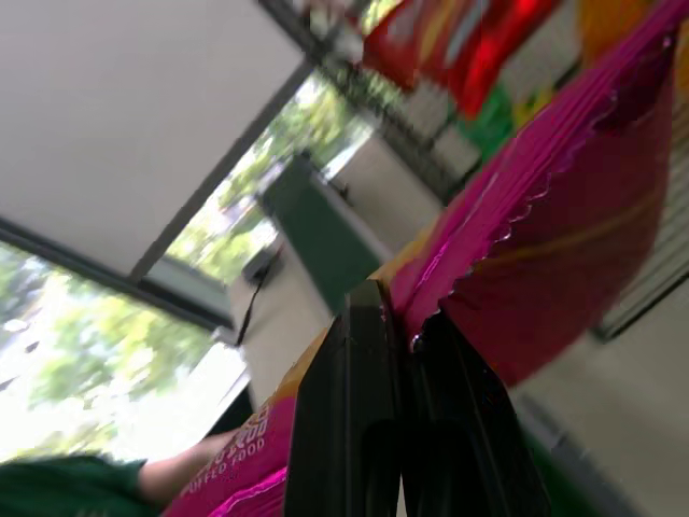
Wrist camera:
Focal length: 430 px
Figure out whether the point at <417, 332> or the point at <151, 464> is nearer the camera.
The point at <417, 332> sits closer.
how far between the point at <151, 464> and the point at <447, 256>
Close to 94.3cm.
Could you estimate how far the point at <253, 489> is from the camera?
Roughly 9.4cm.
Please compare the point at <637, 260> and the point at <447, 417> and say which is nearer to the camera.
The point at <447, 417> is closer.
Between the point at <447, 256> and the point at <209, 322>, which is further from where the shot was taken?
the point at <209, 322>
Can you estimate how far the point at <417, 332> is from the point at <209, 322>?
About 80.3cm apart.
